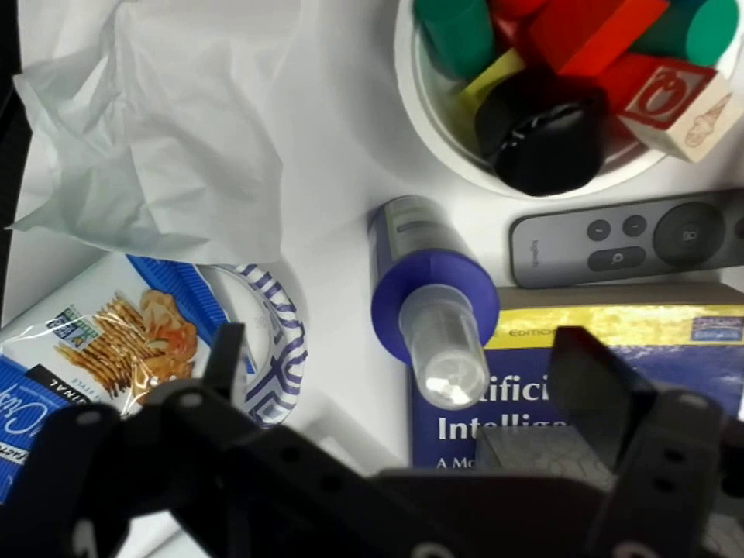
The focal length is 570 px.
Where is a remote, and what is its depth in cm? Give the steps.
Location: (638, 237)
Opposite edges: (634, 202), (643, 278)
Size in pixels = sqrt((643 - 634)^2 + (278 - 202)^2) = 77 px
Physical size ≈ 4.6 cm
Distance = focal length * physical size / size in pixels = 570 * 4.6 / 77 = 34.1 cm
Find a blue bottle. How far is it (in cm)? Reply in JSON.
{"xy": [425, 263], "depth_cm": 22.4}
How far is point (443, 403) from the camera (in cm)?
18.2
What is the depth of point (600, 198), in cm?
33.2
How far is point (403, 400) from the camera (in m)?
0.387
